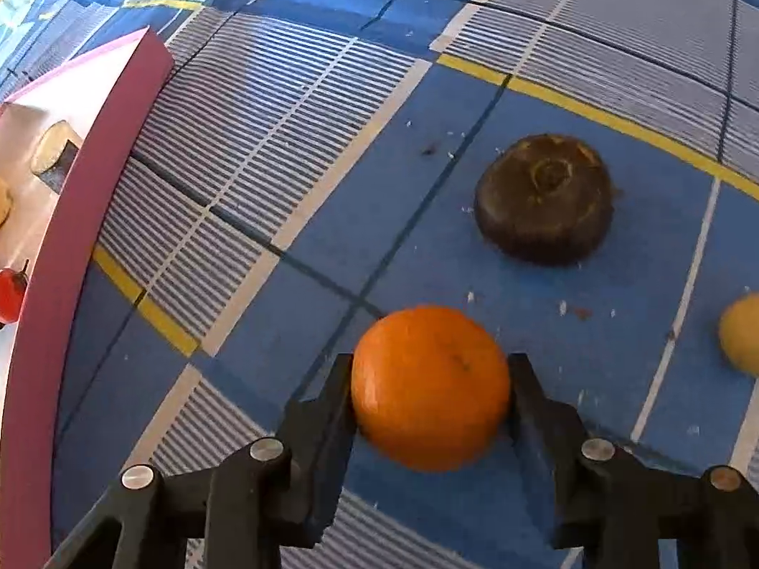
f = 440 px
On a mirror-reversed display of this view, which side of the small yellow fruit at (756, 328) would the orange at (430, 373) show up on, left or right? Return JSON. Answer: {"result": "right"}
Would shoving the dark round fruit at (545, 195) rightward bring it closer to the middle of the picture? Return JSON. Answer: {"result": "no"}
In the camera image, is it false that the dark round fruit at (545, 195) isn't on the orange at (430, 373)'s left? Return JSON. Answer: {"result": "no"}
